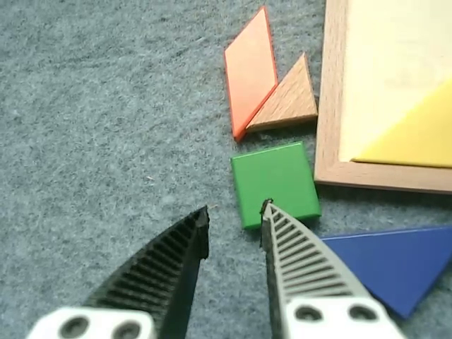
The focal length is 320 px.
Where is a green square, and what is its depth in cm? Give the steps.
Position in the image: (275, 182)
Edge pixels: (236, 196), (313, 178)
Apparent size = √((313 − 236)² + (196 − 178)²) = 79 px
Actual size ≈ 3.6 cm
Depth = focal length × actual size / apparent size = 320 × 3.6 / 79 = 14.6 cm
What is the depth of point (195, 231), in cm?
11.1
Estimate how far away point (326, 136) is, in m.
0.145
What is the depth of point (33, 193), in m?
0.185
